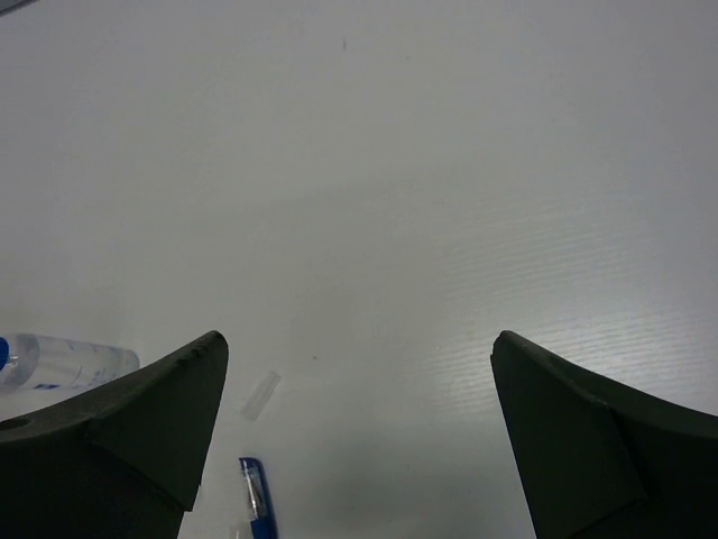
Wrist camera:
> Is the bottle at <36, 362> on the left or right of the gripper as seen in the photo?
left
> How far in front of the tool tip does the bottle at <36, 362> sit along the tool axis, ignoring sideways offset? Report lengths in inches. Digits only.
1.9
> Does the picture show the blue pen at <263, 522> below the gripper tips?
yes
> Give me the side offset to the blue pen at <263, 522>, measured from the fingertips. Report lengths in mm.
left by 57
